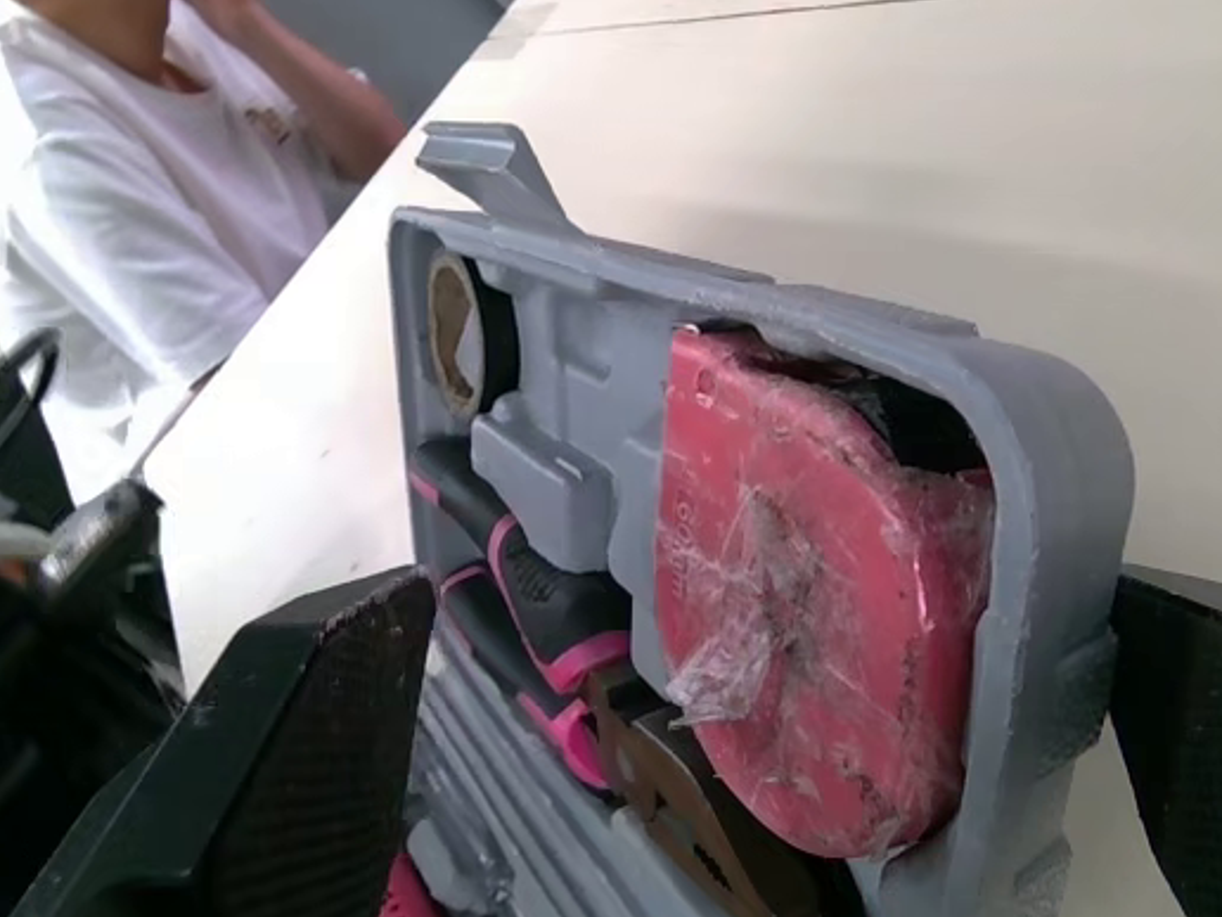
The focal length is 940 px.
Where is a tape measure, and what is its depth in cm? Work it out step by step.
Position in the image: (806, 591)
Opposite edges: (799, 847), (835, 386)
Size in pixels = √((835 - 799)² + (847 - 386)²) = 462 px
True size ≈ 5.1 cm
Distance from the camera = focal length × true size / size in pixels = 940 × 5.1 / 462 = 10.4 cm
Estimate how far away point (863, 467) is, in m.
0.085
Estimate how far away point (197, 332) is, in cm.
85.0
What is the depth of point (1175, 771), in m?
0.079
